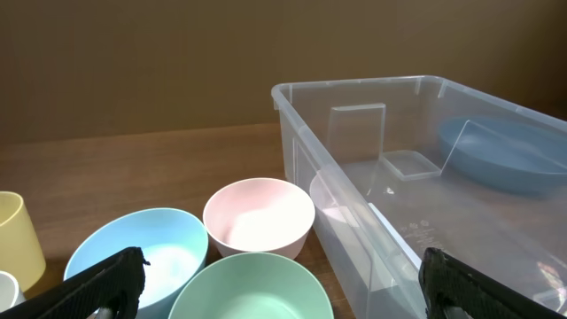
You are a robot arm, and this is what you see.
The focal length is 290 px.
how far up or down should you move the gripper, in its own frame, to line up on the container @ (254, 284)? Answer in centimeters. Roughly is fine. Down: 14 cm.
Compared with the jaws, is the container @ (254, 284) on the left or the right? Left.
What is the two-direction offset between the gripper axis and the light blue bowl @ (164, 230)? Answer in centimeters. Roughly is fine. Left: 13 cm, down: 13 cm.
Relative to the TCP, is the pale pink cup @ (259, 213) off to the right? No.
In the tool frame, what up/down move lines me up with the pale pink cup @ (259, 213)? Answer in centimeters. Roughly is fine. Down: 15 cm.
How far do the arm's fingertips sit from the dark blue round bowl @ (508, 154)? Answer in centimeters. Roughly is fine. About 38 cm.
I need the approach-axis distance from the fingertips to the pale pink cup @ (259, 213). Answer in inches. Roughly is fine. About 9 in.
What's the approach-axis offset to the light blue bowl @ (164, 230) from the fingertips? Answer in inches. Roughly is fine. About 7 in.
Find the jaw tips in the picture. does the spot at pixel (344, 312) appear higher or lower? Lower.
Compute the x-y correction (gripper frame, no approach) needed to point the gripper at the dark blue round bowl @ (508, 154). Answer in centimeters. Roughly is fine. Right: 28 cm, down: 8 cm.
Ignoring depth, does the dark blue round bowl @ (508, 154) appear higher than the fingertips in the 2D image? Yes.
